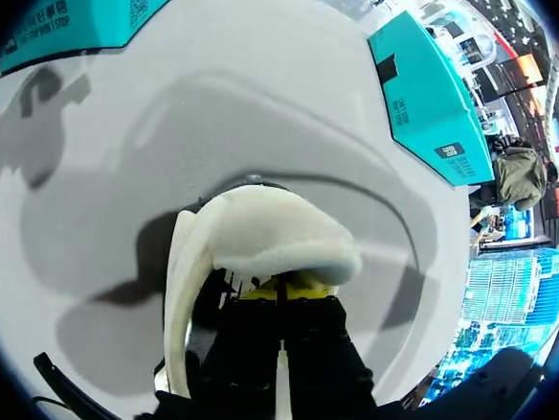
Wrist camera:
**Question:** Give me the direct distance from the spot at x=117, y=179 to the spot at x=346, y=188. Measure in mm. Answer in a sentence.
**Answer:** As the crow flies, the spot at x=117, y=179 to the spot at x=346, y=188 is 228 mm.

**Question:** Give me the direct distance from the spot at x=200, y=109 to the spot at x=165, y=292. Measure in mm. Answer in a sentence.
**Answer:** As the crow flies, the spot at x=200, y=109 to the spot at x=165, y=292 is 159 mm.

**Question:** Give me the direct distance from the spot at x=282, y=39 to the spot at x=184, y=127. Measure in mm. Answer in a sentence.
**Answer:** As the crow flies, the spot at x=282, y=39 to the spot at x=184, y=127 is 193 mm.

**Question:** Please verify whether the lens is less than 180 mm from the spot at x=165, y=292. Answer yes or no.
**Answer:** yes

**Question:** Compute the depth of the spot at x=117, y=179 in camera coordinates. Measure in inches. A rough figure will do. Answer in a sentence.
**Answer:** Looking through the camera, the spot at x=117, y=179 is about 5 in away.

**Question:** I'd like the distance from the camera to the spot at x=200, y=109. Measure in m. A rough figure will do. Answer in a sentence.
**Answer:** The camera sees the spot at x=200, y=109 at a depth of 0.16 m.

